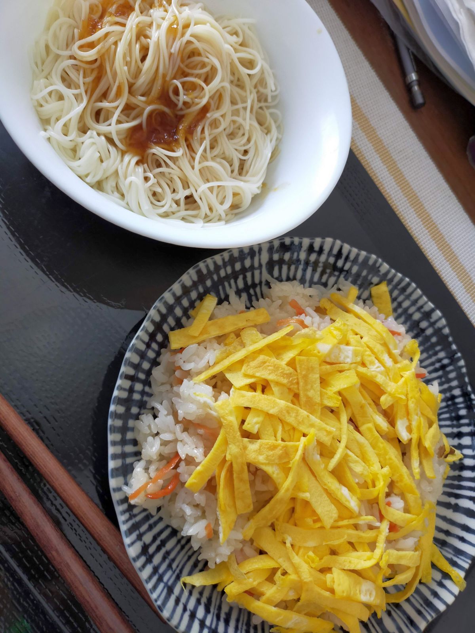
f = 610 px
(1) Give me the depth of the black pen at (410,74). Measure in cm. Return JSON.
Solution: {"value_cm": 31.8}
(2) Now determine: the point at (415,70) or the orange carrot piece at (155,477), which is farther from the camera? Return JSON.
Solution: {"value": "point at (415,70)"}
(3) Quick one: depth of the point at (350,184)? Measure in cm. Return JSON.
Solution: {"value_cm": 29.4}
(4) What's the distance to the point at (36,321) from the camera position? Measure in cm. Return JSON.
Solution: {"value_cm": 23.9}
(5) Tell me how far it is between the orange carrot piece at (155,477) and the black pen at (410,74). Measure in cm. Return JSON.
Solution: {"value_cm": 23.9}
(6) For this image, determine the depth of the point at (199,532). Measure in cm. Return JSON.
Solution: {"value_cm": 22.1}
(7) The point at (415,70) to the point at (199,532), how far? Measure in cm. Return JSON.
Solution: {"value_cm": 25.2}
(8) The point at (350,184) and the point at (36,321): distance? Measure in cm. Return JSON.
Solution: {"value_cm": 15.8}
